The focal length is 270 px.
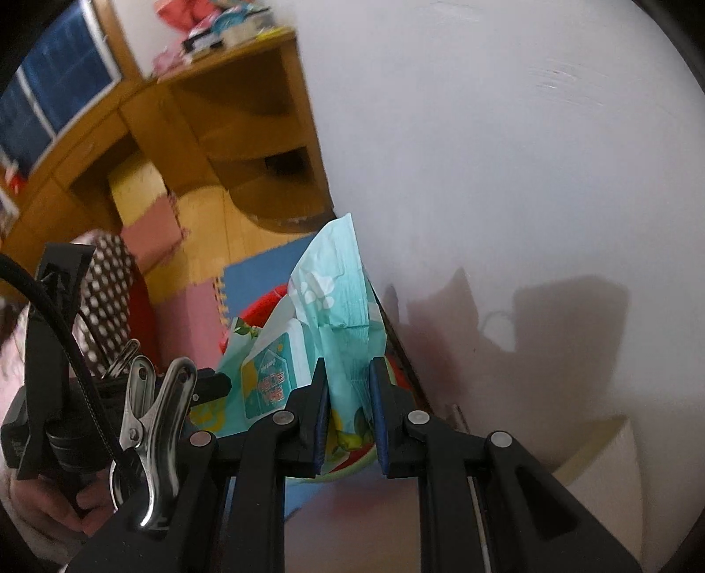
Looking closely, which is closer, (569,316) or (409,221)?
(569,316)

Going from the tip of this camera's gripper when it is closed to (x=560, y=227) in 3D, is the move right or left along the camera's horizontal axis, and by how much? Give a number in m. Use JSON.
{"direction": "right", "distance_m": 0.127}

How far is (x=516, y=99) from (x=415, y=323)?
492mm

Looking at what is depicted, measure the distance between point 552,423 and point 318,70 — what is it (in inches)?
26.84

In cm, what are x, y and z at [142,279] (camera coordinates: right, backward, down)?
(-93.3, -91.5, -7.1)

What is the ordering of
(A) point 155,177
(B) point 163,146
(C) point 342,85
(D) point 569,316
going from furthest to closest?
(A) point 155,177 → (B) point 163,146 → (C) point 342,85 → (D) point 569,316

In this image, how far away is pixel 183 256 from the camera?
3.868ft

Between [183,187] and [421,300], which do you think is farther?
[183,187]

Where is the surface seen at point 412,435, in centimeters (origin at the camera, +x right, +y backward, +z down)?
(1.7, -7.4, 4.3)

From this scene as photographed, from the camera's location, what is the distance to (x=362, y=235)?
72.4 cm

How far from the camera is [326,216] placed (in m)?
1.07

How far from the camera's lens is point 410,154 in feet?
0.92

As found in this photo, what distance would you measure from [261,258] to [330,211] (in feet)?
1.17

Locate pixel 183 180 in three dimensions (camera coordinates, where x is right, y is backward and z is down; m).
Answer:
(-1.056, -1.306, -0.703)

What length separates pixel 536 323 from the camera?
18.9 centimetres

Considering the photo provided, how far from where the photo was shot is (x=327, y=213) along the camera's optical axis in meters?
1.06

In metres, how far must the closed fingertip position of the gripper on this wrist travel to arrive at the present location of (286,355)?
0.06

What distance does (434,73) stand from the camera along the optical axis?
163mm

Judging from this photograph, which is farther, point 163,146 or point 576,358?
point 163,146

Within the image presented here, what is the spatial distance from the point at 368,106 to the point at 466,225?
22.5 centimetres

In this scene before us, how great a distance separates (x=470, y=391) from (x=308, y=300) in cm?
36.4

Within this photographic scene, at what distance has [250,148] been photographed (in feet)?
2.53

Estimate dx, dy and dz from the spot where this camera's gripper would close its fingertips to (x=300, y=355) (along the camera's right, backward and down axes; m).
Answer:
(-0.033, -0.025, -0.001)

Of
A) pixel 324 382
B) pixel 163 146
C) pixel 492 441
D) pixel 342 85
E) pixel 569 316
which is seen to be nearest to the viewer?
pixel 492 441

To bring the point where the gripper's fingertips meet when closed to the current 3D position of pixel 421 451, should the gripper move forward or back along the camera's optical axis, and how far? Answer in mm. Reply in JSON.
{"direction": "back", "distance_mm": 60}

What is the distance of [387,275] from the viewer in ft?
2.10

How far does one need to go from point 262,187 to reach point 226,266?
15.73 inches
